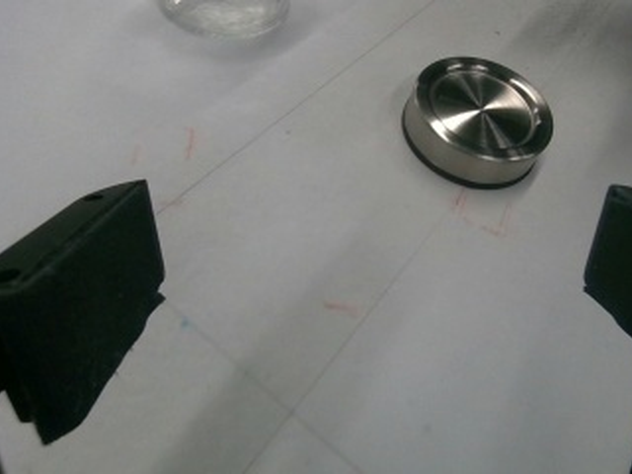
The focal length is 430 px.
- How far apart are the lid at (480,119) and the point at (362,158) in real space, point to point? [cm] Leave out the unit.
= 6.0
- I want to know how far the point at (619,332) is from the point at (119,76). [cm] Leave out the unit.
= 25.8
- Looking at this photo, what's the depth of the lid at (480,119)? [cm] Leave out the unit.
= 20.1
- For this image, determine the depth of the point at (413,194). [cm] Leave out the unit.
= 19.7
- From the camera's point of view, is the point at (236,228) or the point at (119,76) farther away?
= point at (119,76)
